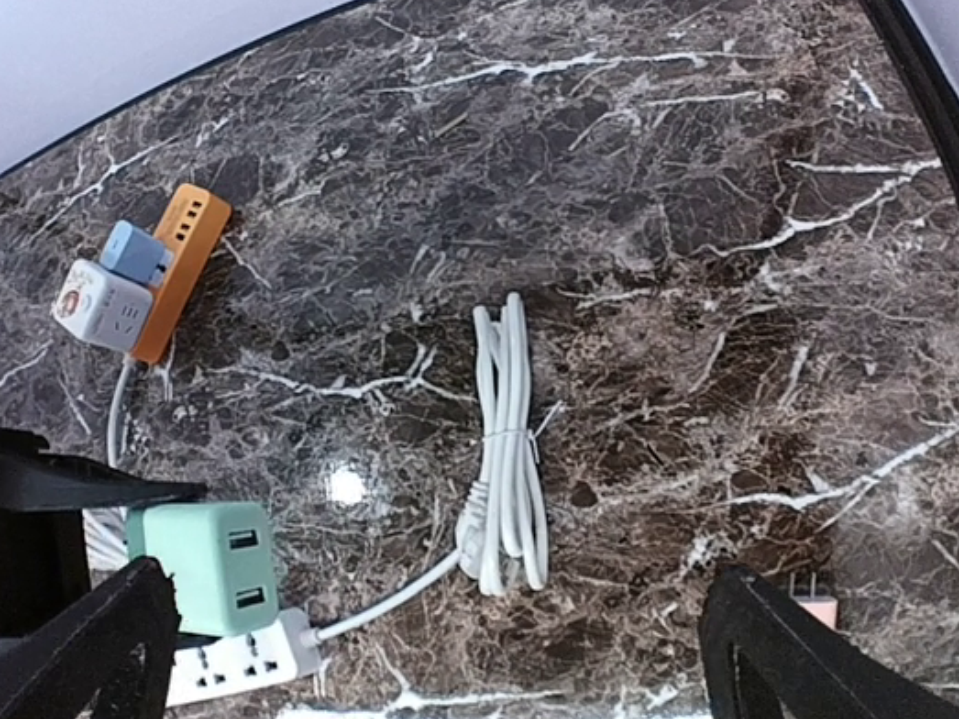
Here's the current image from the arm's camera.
Q: First claim: the white power strip @ [263, 659] is nearer the camera than the green plug @ [213, 545]. Second claim: the green plug @ [213, 545] is nearer the camera than the white power strip @ [263, 659]. Which is true, the first claim or the second claim?
A: the second claim
Q: For the green plug @ [213, 545] to come early in a sideways sweep across the picture, which side should the sweep start on, right or left?
A: left
Q: If the white power strip @ [263, 659] were put where the green plug @ [213, 545] is and the green plug @ [213, 545] where the white power strip @ [263, 659] is, would the green plug @ [213, 545] be moving toward the camera?
A: no
Q: Which way should the gripper drift, left or right, to steer clear of the green plug @ [213, 545]?
A: right
Q: If the image is read out row by row starting from the top, is the white power strip @ [263, 659] reached after the green plug @ [213, 545]?
A: yes
